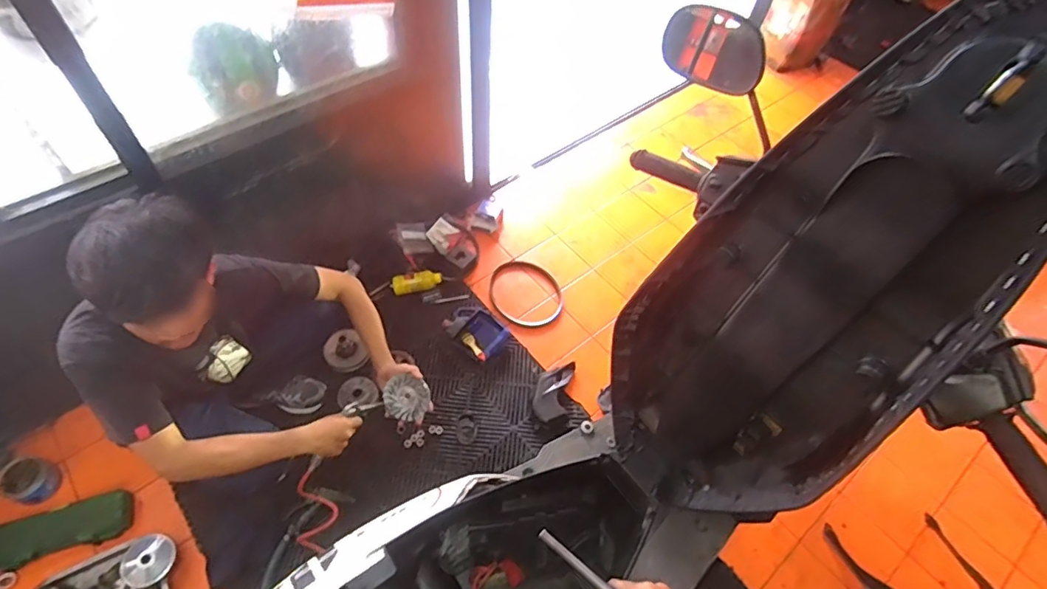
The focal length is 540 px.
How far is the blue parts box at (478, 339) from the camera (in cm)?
168.5
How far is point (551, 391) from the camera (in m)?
1.563
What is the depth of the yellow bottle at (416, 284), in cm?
179.2
